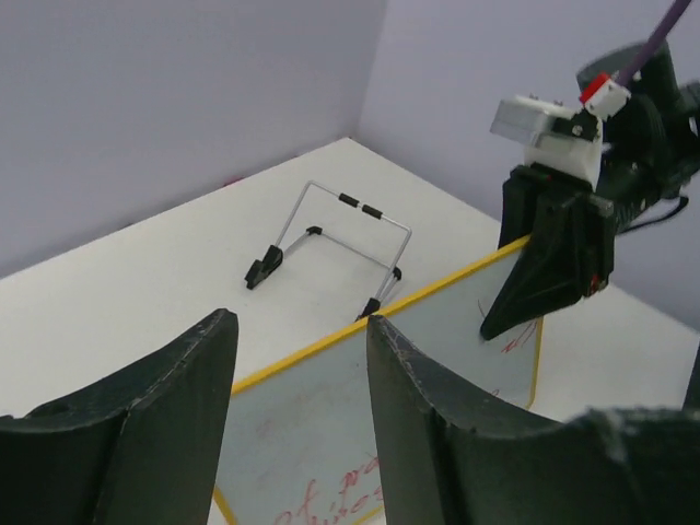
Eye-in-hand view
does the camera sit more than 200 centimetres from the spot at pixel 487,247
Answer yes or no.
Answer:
No.
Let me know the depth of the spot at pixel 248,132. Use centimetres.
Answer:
It's roughly 76.1 centimetres from the lens.
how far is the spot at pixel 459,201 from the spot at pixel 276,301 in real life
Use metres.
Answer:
It's about 0.445 metres.
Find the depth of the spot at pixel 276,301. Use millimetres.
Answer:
Close to 607 millimetres.
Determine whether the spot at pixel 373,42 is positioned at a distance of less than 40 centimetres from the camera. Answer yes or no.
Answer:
No.
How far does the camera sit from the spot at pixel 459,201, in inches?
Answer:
Maybe 35.3 inches.
